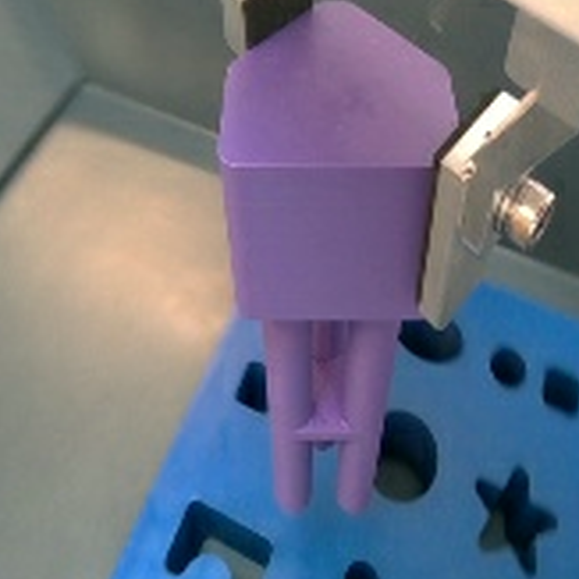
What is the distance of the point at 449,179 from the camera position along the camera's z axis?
0.113 metres

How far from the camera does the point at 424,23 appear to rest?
0.392 m

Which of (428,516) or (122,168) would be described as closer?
(428,516)

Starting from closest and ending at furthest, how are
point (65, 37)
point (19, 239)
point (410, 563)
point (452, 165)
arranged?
point (452, 165)
point (410, 563)
point (19, 239)
point (65, 37)

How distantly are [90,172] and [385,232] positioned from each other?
0.418 metres

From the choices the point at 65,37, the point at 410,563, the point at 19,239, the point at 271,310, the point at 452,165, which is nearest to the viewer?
the point at 452,165

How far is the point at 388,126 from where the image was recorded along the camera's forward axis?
129 millimetres

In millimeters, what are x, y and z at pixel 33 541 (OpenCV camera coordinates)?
(-159, 118, 350)

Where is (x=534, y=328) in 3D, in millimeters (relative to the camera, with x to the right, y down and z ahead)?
(157, 19, 345)

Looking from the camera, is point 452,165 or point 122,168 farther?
point 122,168

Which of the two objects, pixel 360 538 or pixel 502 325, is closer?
pixel 360 538

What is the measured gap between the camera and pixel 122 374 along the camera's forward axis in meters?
0.402

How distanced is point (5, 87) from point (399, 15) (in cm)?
34.5

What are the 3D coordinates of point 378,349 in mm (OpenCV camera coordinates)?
(27, 14, 166)

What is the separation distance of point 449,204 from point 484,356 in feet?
0.796

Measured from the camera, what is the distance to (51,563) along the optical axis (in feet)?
1.127

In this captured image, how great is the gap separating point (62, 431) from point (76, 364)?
4.0 cm

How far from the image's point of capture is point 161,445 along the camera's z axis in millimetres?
376

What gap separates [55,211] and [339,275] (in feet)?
1.303

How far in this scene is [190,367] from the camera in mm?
402

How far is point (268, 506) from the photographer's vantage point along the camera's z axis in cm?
30.2

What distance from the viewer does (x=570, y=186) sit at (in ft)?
1.287

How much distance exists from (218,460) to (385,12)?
265 millimetres
